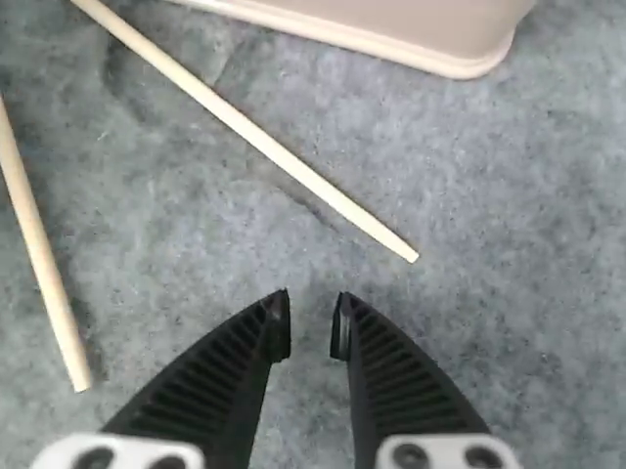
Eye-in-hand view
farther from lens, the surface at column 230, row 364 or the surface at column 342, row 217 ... The surface at column 342, row 217.
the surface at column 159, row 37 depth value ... 14.9 centimeters.
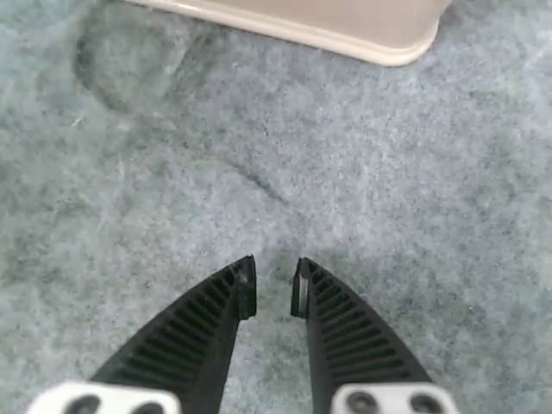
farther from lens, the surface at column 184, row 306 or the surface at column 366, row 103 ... The surface at column 366, row 103.
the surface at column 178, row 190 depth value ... 14.2 centimeters.
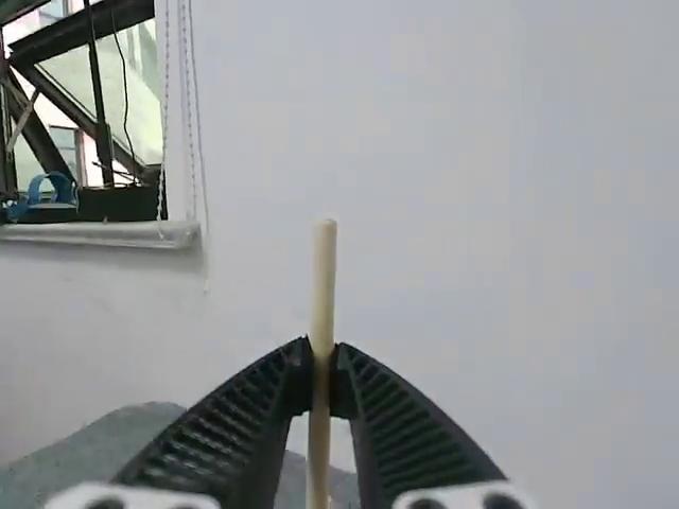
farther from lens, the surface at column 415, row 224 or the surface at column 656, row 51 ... The surface at column 415, row 224.
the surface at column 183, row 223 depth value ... 55.4 centimeters.
